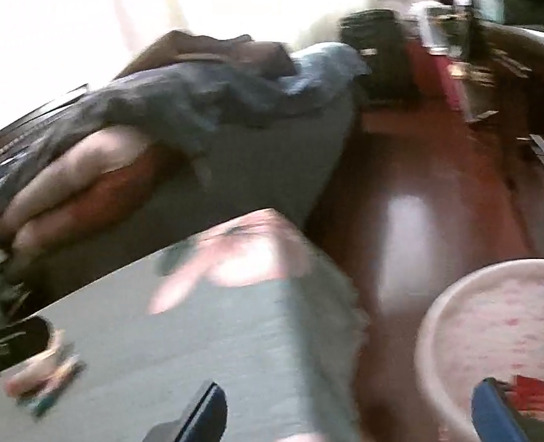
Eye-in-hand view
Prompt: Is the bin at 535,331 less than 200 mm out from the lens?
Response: no

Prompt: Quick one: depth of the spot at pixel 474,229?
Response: 1131 mm

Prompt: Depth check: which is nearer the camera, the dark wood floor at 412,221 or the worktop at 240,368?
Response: the worktop

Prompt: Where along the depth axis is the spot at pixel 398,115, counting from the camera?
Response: 2427 mm

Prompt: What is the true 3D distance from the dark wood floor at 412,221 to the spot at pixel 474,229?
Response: 238 mm

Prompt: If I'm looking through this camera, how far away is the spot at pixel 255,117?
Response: 921 mm

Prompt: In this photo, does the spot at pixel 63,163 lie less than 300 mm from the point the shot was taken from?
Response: no

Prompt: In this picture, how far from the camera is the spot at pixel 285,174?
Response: 1082 mm

